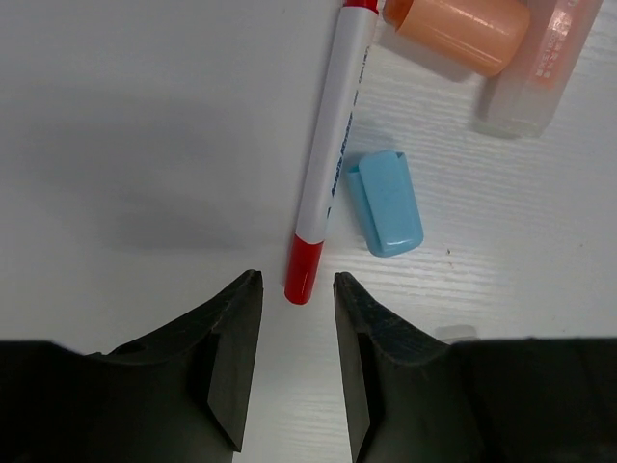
In camera coordinates, the white tabletop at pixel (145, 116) has a depth of 14.0cm.
The estimated width of the light-blue cap is 2.4cm.
The orange stick at pixel (458, 34) lies at a distance from the light-blue cap at pixel (386, 203) of about 6.0cm.
From the camera's viewpoint, the farther of the white marker and the orange stick is the white marker.
